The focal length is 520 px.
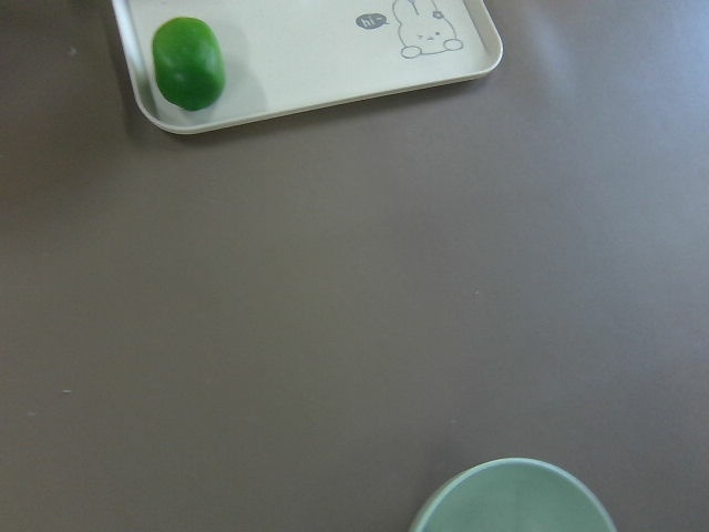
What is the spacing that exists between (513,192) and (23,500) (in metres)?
0.395

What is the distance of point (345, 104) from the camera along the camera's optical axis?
41.5 centimetres

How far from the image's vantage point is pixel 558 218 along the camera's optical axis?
0.421m

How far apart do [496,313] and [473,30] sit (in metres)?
0.258

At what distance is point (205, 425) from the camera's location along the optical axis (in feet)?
1.063

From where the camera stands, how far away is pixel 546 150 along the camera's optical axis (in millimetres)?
439

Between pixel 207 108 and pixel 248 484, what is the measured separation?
0.267 meters

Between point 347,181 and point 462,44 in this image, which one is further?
point 462,44

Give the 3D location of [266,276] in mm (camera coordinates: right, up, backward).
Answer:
(-62, -5, -360)

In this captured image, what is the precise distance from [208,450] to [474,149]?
0.995 feet

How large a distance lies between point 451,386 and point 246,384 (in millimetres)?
141

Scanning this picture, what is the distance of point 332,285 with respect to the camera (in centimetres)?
36.8

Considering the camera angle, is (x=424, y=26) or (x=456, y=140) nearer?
(x=456, y=140)

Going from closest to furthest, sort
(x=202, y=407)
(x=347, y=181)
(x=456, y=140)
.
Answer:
(x=202, y=407) → (x=347, y=181) → (x=456, y=140)

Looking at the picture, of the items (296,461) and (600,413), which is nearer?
(296,461)

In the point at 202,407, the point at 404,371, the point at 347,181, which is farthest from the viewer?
the point at 347,181

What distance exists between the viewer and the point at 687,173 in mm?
462

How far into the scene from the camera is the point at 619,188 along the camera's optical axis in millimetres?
442

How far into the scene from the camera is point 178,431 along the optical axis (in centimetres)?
32.0

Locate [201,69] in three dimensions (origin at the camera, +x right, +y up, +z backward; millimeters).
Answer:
(-106, 137, -354)

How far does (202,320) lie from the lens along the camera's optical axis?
13.50 inches

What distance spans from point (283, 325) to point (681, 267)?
33.4cm

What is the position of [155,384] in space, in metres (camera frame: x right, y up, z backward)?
(-0.126, -0.073, -0.326)
